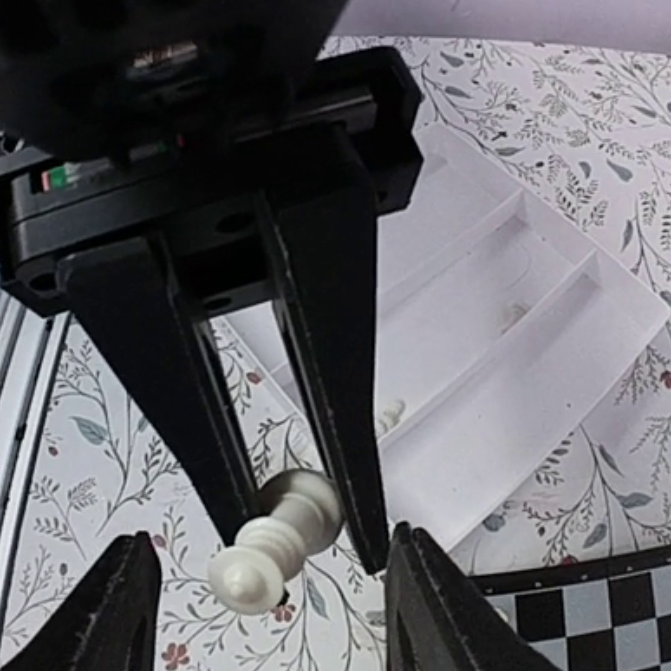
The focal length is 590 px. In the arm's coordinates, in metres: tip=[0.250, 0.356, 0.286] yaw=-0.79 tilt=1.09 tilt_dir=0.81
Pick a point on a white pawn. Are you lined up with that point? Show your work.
White pawn: at (248, 573)
Where the gripper would land, going straight down: (269, 560)
Error right in the picture: about -0.004 m
Error up in the picture: about -0.003 m
Picture right, in the arm's axes = (cos(yaw), sin(yaw)) = (cos(-0.79), sin(-0.79)) = (0.704, -0.710)
Picture up, in the arm's axes = (-sin(yaw), cos(yaw)) = (0.710, 0.704)
Move = error right * picture right + error up * picture up = -0.004 * (0.704, -0.710) + (-0.003) * (0.710, 0.704) = (-0.005, 0.001) m
Target = tip + move = (0.250, 0.356) + (-0.005, 0.001) = (0.245, 0.357) m
Distance to move = sqrt((-0.005)^2 + 0.001^2) = 0.005 m
Lined up (within 0.02 m)? 0.005 < 0.02, so yes
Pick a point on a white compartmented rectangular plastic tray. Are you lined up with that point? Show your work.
White compartmented rectangular plastic tray: at (510, 321)
Where the gripper would land, going straight down: (269, 560)
Error right in the picture: about 0.167 m
Error up in the picture: about 0.195 m
Picture right, in the arm's axes = (cos(yaw), sin(yaw)) = (cos(-0.79), sin(-0.79)) = (0.704, -0.710)
Picture up, in the arm's axes = (-sin(yaw), cos(yaw)) = (0.710, 0.704)
Move = error right * picture right + error up * picture up = 0.167 * (0.704, -0.710) + 0.195 * (0.710, 0.704) = (0.256, 0.019) m
Target = tip + move = (0.250, 0.356) + (0.256, 0.019) = (0.506, 0.375) m
Distance to move = sqrt(0.256^2 + 0.019^2) = 0.257 m
Lined up (within 0.02 m)? 0.257 >= 0.02, so no
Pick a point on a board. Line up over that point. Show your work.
Board: at (618, 616)
Where the gripper would land, going straight down: (269, 560)
Error right in the picture: about 0.194 m
Error up in the picture: about -0.032 m
Picture right, in the arm's axes = (cos(yaw), sin(yaw)) = (cos(-0.79), sin(-0.79)) = (0.704, -0.710)
Picture up, in the arm's axes = (-sin(yaw), cos(yaw)) = (0.710, 0.704)
Move = error right * picture right + error up * picture up = 0.194 * (0.704, -0.710) + (-0.032) * (0.710, 0.704) = (0.114, -0.160) m
Target = tip + move = (0.250, 0.356) + (0.114, -0.160) = (0.364, 0.196) m
Distance to move = sqrt(0.114^2 + (-0.160)^2) = 0.196 m
Lined up before the move (within 0.02 m)? 0.196 >= 0.02, so no
